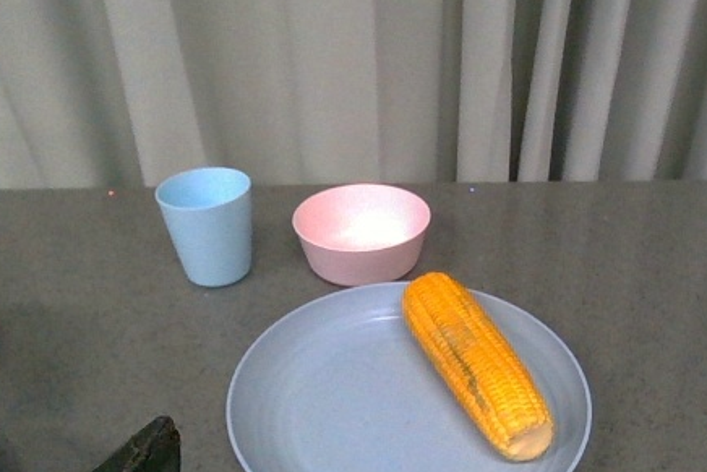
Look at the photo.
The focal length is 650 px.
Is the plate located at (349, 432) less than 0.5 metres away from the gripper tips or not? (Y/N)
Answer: Y
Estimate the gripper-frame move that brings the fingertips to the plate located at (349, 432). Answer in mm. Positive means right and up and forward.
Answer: [-35, -215, 232]
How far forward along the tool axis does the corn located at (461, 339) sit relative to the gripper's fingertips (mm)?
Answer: 264
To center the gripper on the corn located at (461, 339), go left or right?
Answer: right
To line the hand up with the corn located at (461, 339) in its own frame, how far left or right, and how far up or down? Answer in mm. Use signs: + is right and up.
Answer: [36, -166]
